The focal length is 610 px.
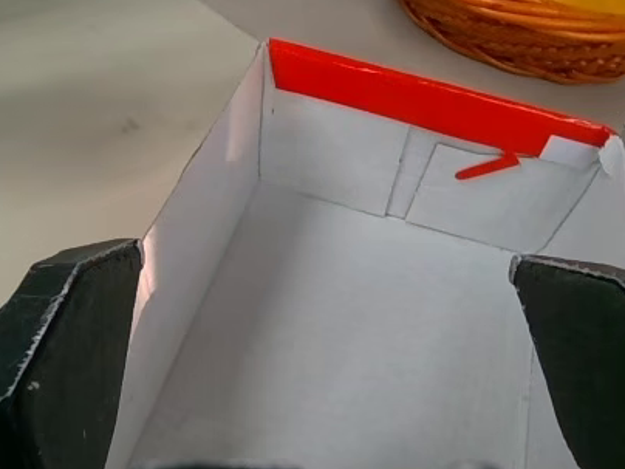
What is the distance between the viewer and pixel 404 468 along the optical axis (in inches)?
8.56

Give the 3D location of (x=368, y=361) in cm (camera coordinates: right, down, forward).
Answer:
(2.2, 5.0, 24.4)

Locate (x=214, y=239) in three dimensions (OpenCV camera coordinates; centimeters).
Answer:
(-4.0, 0.2, 25.0)

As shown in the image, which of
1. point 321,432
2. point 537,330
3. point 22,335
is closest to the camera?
point 22,335

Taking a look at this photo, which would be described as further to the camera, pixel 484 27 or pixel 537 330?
pixel 484 27

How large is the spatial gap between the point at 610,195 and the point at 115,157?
0.735ft

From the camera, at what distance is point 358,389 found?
0.773 feet

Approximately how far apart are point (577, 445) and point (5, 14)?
39.8 cm

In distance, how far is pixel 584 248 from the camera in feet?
0.81

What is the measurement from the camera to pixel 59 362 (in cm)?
6.5

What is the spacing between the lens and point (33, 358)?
60 mm

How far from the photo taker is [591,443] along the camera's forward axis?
0.266ft

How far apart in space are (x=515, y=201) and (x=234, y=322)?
0.13 m

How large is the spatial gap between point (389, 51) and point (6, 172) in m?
0.24

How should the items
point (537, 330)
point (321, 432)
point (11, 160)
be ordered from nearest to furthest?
point (537, 330), point (321, 432), point (11, 160)

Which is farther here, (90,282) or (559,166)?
(559,166)

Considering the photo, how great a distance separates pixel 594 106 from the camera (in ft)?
1.25

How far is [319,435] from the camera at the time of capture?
0.22m

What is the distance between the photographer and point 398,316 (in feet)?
0.85

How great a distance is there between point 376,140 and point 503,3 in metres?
0.12

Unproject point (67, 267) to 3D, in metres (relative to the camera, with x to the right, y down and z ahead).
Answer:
(-0.030, 0.004, 0.073)

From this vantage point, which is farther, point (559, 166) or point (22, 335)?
point (559, 166)

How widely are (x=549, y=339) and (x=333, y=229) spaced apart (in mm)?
195
